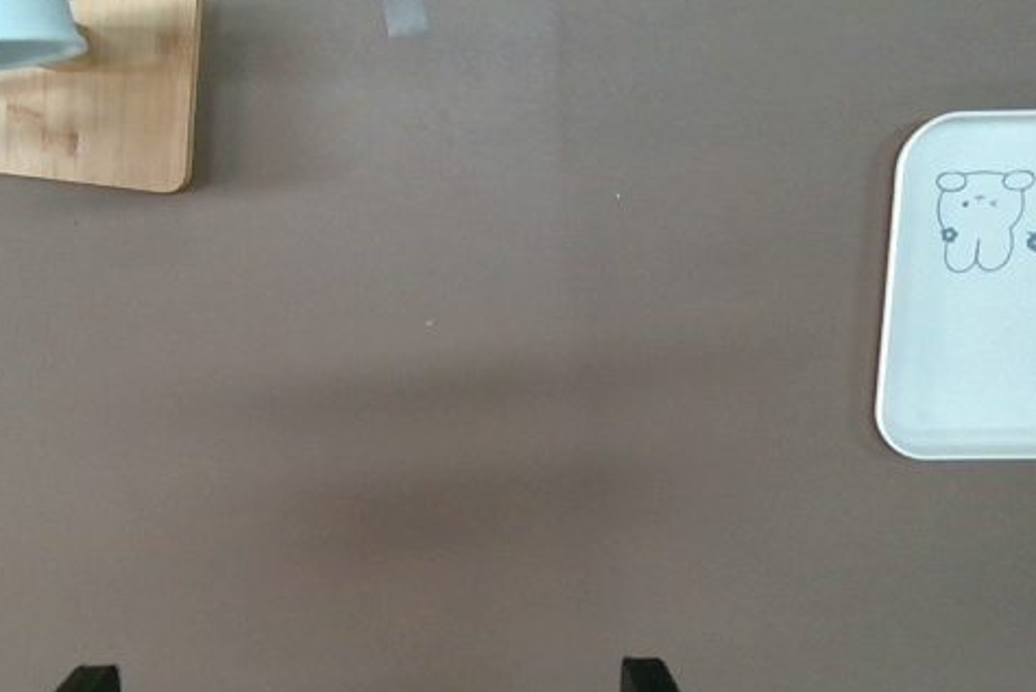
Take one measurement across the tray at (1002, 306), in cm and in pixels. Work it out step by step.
Real span ≈ 22.1 cm
Opposite edges: (998, 112), (998, 457)
Span in the image = 457 - 112 = 345 px
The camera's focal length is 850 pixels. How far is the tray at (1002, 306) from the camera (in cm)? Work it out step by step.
Depth = focal length * real span / span in the image = 850 * 22.1 / 345 = 54.4 cm
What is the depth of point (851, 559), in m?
0.575
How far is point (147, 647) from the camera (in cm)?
61.1
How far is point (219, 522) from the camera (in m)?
0.589
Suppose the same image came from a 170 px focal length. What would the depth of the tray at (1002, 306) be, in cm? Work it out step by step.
Depth = focal length * real span / span in the image = 170 * 22.1 / 345 = 10.9 cm
